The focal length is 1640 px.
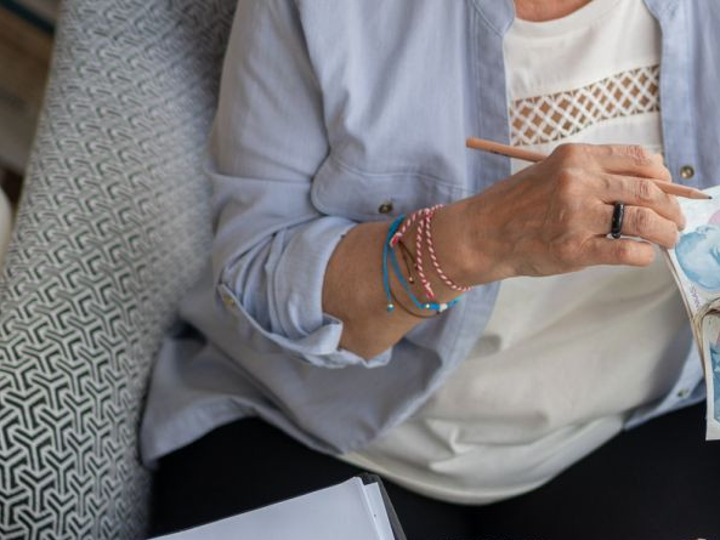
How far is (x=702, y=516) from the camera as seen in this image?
4.40 feet

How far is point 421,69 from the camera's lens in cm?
131

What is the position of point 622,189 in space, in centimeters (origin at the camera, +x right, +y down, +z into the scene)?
(18, -6, 114)

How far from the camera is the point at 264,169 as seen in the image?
1339mm

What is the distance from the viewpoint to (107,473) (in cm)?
134

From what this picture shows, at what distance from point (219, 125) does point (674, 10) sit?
39 cm

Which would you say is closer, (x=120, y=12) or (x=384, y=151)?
(x=384, y=151)

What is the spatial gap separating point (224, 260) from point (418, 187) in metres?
0.17

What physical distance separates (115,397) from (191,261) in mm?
198

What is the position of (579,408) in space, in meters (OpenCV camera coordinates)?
(0.18, 0.12, 1.36)

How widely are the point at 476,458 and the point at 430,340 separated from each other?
0.38 feet

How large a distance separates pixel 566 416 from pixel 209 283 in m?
0.36

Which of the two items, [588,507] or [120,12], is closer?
[588,507]

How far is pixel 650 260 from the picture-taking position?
115cm

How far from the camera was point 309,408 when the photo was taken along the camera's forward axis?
1.39 m

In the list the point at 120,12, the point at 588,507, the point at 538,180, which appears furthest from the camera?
the point at 120,12

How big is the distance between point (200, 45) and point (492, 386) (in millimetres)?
521

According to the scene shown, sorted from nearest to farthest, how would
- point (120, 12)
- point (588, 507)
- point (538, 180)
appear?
point (538, 180)
point (588, 507)
point (120, 12)

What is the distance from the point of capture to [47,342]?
133 centimetres

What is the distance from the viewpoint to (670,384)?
138cm

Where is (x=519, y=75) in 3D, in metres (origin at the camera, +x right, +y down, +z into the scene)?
(0.13, -0.16, 1.32)

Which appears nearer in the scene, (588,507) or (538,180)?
(538,180)

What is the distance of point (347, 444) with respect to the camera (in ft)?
4.54
